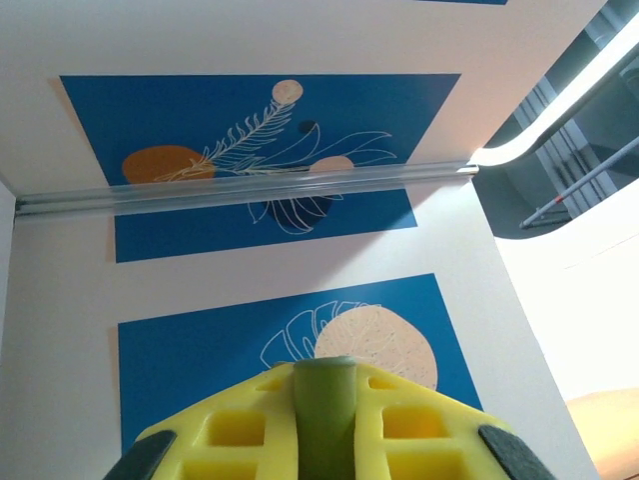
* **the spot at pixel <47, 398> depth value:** 59 cm
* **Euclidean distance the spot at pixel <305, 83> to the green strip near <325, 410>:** 62 cm
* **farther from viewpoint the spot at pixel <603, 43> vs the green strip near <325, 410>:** The spot at pixel <603, 43>
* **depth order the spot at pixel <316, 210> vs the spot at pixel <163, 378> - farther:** The spot at pixel <316, 210>
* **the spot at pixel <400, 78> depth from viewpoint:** 66 cm
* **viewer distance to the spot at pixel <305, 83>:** 62 cm
